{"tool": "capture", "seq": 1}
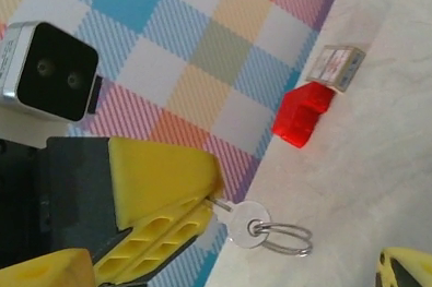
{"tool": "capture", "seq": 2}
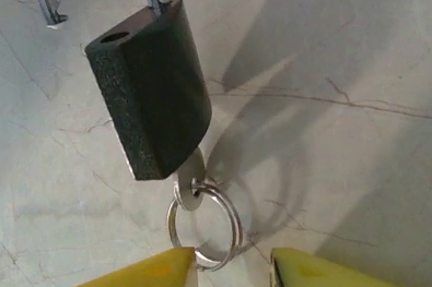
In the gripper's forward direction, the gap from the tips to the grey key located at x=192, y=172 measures 0.02 meters.
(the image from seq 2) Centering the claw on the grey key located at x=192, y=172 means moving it 0.01 meters to the left and 0.01 meters up.
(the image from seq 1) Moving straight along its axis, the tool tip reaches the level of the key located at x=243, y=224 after 0.05 meters.
